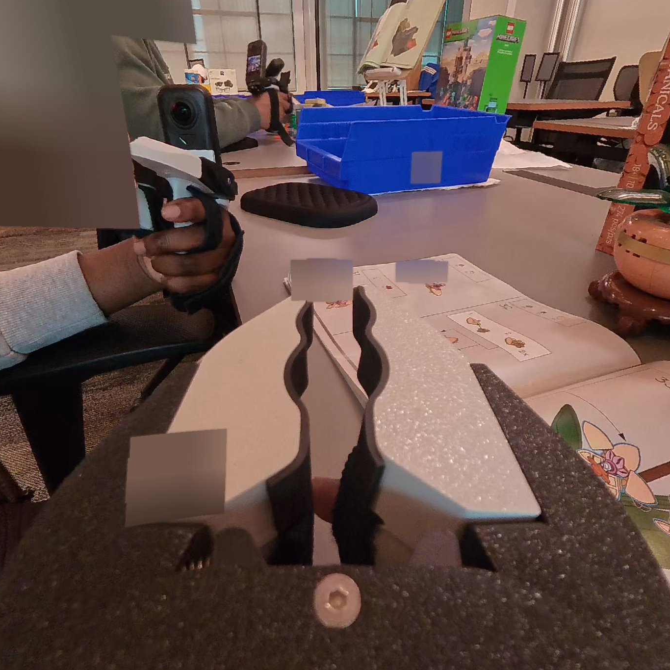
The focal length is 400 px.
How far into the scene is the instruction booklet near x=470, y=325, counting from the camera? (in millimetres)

Somewhere near 281 millimetres.

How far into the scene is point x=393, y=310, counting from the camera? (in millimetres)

Somewhere near 114 millimetres.

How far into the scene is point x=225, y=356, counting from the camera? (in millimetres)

Somewhere near 96 millimetres.

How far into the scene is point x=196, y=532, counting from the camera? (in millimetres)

Somewhere near 62 millimetres.

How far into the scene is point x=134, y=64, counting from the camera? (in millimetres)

Somewhere near 811 millimetres.

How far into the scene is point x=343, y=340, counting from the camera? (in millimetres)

Somewhere near 266 millimetres.

